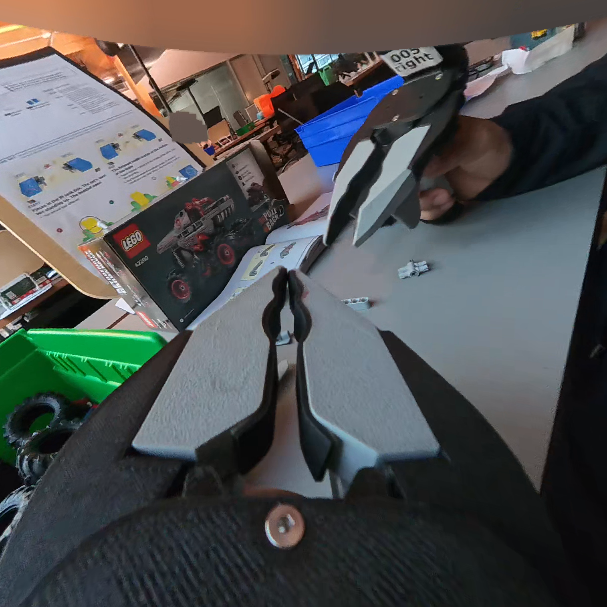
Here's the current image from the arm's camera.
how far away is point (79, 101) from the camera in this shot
53.7 centimetres
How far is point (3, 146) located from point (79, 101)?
15.9 centimetres
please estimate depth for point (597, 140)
28.7 centimetres
